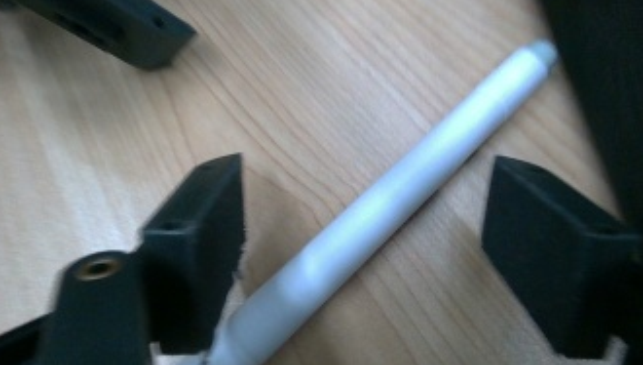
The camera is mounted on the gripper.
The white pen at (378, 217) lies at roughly 0.105 m from the camera.
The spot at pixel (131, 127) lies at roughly 0.130 m from the camera.
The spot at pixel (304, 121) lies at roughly 0.129 m from the camera.
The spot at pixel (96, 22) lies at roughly 0.114 m from the camera.
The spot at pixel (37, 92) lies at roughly 0.138 m from the camera.
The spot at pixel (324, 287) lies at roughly 0.101 m from the camera.
